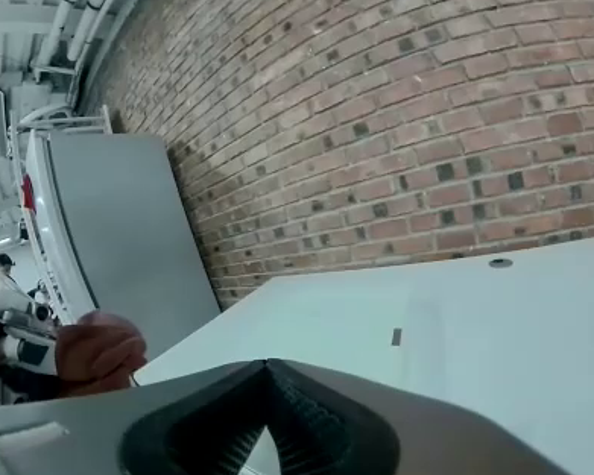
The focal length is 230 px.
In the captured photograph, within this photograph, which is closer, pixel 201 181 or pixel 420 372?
pixel 420 372

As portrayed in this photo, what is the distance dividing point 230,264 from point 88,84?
2.23 meters

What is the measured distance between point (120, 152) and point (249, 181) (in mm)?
549

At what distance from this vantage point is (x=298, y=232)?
808 mm

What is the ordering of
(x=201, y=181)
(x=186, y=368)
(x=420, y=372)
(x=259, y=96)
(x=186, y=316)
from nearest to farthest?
(x=420, y=372)
(x=186, y=368)
(x=259, y=96)
(x=186, y=316)
(x=201, y=181)

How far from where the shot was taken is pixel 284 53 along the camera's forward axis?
64.4 centimetres

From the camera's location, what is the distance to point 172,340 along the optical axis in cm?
78.2

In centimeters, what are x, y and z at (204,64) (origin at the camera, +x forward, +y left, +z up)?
(79.0, 36.8, 73.6)

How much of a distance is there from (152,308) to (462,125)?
1.15 m

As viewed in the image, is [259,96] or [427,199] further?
[259,96]

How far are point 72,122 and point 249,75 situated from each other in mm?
1214

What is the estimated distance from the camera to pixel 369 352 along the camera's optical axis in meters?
0.35

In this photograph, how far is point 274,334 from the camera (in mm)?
487

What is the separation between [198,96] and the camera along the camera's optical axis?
2.794 feet

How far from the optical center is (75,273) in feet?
1.75

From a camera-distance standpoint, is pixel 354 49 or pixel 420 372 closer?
pixel 420 372

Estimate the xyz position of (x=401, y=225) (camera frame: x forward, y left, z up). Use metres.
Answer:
(0.639, -0.301, 0.036)

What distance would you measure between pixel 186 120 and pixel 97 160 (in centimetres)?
43.2

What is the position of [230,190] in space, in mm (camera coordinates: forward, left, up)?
(907, 272, 196)

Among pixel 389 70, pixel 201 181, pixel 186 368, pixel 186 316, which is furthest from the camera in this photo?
pixel 201 181

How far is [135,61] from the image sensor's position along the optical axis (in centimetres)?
99.1

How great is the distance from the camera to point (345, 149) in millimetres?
656

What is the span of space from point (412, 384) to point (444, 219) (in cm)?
47.1
